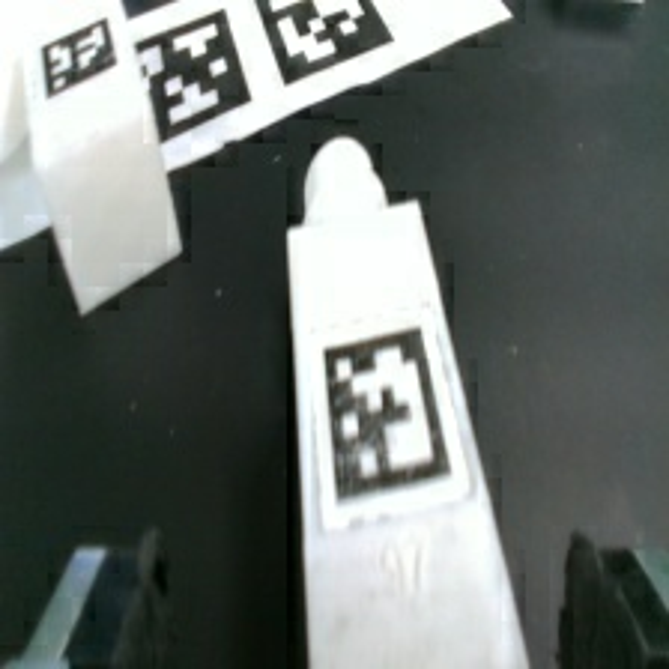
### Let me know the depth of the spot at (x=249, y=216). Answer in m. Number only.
0.153

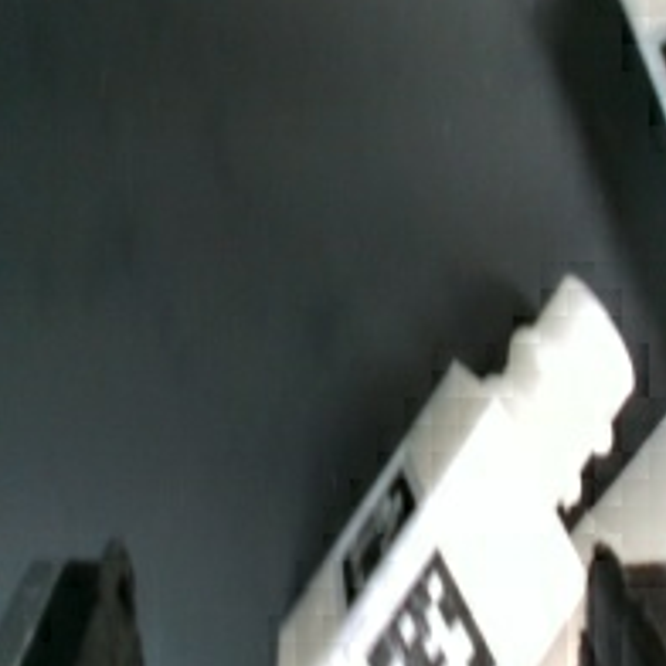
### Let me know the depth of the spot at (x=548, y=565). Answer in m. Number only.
0.111

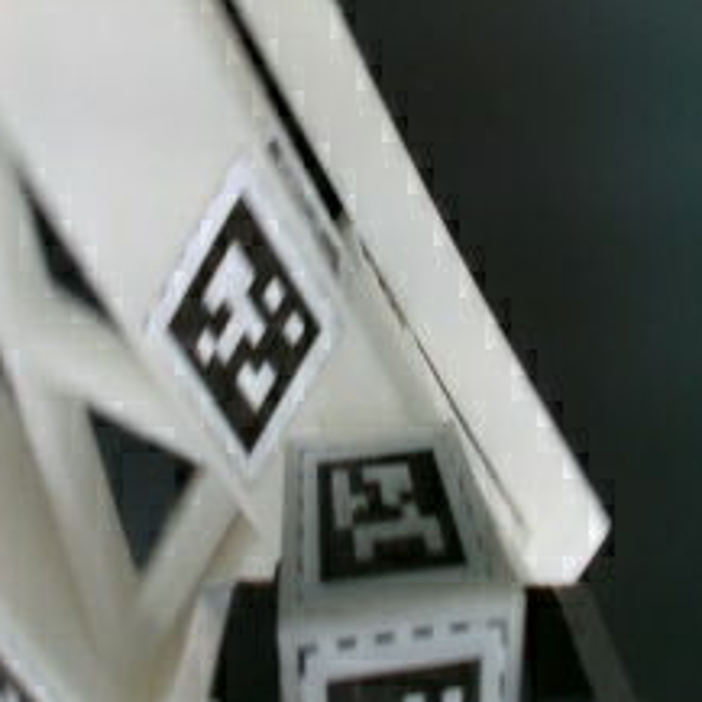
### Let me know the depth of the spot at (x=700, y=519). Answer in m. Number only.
0.215

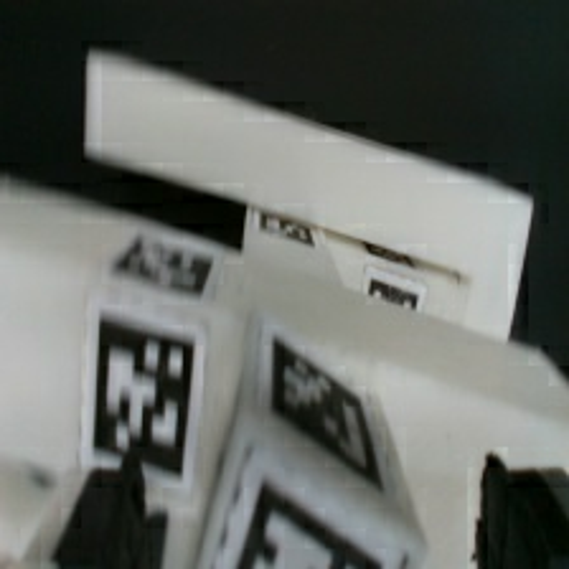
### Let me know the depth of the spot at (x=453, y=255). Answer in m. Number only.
0.159

